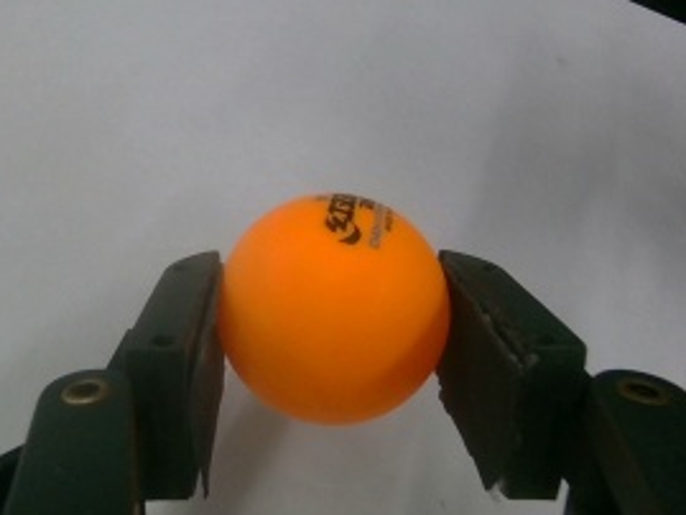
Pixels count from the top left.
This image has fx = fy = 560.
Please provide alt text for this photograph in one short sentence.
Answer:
An orange ball with dark printed markings is held between two dark gripper jaws against a pale background.
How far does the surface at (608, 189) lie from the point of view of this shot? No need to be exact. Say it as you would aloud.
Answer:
Twenty-two centimetres
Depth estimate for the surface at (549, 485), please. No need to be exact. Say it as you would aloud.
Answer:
Eight centimetres
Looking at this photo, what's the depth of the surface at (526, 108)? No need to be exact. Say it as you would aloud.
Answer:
Twenty-four centimetres
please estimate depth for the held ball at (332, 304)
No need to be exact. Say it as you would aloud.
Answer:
Seven centimetres
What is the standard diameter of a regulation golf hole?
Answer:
Approximately 108 millimetres (4.25 inches).
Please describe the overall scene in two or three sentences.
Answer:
A gripper with two dark jaws is grasping a smooth orange ball, which bears black and greyish printing near its top. The background is a plain, pale grey surface with soft shadows. A small dark shape is also visible in the upper right corner.
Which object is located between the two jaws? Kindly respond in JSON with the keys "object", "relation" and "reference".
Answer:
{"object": "orange ball", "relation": "between", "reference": "two dark gripper jaws"}
